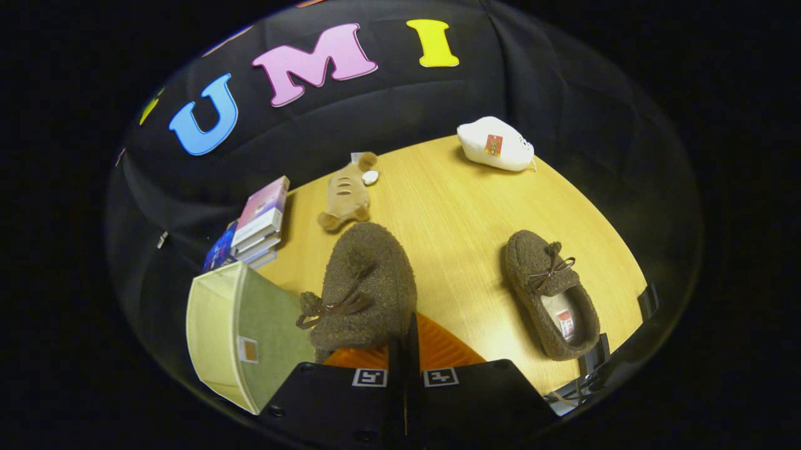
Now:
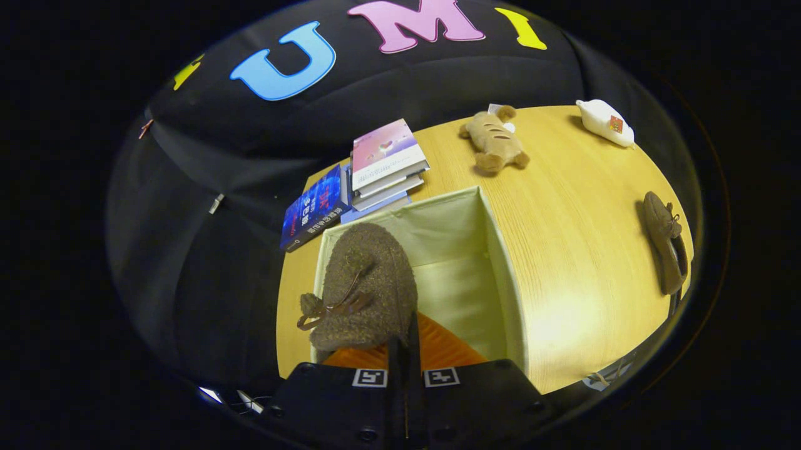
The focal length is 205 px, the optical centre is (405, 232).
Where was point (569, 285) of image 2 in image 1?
hidden
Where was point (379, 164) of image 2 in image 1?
[249, 226]
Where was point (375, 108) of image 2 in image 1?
[270, 162]
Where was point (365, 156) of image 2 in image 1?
[247, 216]
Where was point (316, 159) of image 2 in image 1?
[231, 208]
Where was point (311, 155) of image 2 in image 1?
[228, 203]
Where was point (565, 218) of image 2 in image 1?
hidden
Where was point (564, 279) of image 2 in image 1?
hidden
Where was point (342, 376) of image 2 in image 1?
on the gripper
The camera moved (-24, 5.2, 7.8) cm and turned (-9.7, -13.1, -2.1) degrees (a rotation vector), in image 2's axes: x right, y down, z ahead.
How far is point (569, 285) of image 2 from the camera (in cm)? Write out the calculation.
Match in image 1: hidden, so can't triangulate
Estimated depth ~ 22.7 cm
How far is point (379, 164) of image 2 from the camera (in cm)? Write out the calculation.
Match in image 1: (249, 226)
Lens distortion: too large to triangulate
Estimated depth ~ 39.0 cm
